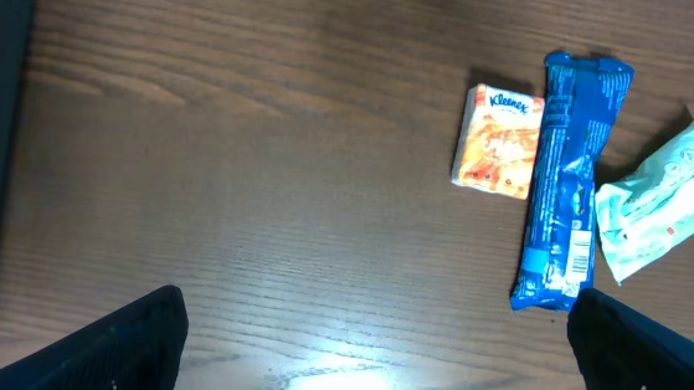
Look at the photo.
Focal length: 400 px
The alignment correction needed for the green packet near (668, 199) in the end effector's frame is 8.2 inches right and 2.9 inches down.
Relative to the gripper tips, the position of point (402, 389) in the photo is lower.
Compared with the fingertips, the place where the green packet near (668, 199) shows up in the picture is higher.
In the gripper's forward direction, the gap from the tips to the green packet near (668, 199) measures 6.9 inches.
